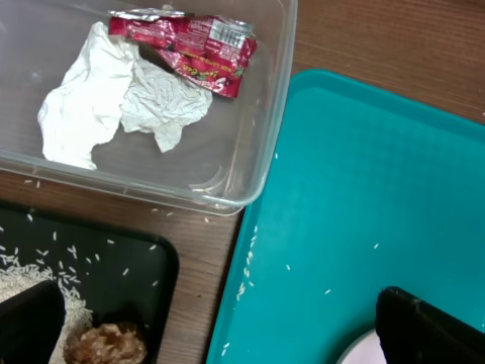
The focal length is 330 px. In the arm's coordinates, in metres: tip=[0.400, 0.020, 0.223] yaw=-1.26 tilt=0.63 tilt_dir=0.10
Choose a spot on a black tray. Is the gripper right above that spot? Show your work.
Black tray: at (124, 299)
Going straight down, the gripper lands at: (182, 253)
Gap right in the image ≈ -0.052 m
Gap up in the image ≈ -0.042 m
Image right, in the arm's axes = (cos(yaw), sin(yaw)) = (cos(-1.26), sin(-1.26)) = (0.306, -0.952)
Image up, in the arm's axes = (-sin(yaw), cos(yaw)) = (0.952, 0.306)
Move = gap right × image right + gap up × image up = -0.052 × (0.306, -0.952) + (-0.042) × (0.952, 0.306) = (-0.056, 0.037) m
New position = tip + move = (0.400, 0.020) + (-0.056, 0.037) = (0.344, 0.057) m
Distance to move = √((-0.056)² + 0.037²) = 0.067 m
Lined up (within 0.02 m)? 0.067 ≥ 0.02, so no
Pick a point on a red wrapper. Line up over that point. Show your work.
Red wrapper: at (205, 44)
Going straight down, the gripper lands at: (182, 253)
Gap right in the image ≈ 0.013 m
Gap up in the image ≈ 0.198 m
Image right, in the arm's axes = (cos(yaw), sin(yaw)) = (cos(-1.26), sin(-1.26)) = (0.306, -0.952)
Image up, in the arm's axes = (-sin(yaw), cos(yaw)) = (0.952, 0.306)
Move = gap right × image right + gap up × image up = 0.013 × (0.306, -0.952) + 0.198 × (0.952, 0.306) = (0.192, 0.048) m
New position = tip + move = (0.400, 0.020) + (0.192, 0.048) = (0.592, 0.068) m
Distance to move = √(0.192² + 0.048²) = 0.198 m
Already lined up (within 0.02 m)? 0.198 ≥ 0.02, so no
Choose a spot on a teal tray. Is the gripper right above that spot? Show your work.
Teal tray: at (389, 206)
Going straight down, the gripper lands at: (182, 253)
Gap right in the image ≈ 0.220 m
Gap up in the image ≈ 0.050 m
Image right, in the arm's axes = (cos(yaw), sin(yaw)) = (cos(-1.26), sin(-1.26)) = (0.306, -0.952)
Image up, in the arm's axes = (-sin(yaw), cos(yaw)) = (0.952, 0.306)
Move = gap right × image right + gap up × image up = 0.220 × (0.306, -0.952) + 0.050 × (0.952, 0.306) = (0.115, -0.194) m
New position = tip + move = (0.400, 0.020) + (0.115, -0.194) = (0.515, -0.174) m
Distance to move = √(0.115² + (-0.194)²) = 0.226 m
Lined up (within 0.02 m)? 0.226 ≥ 0.02, so no
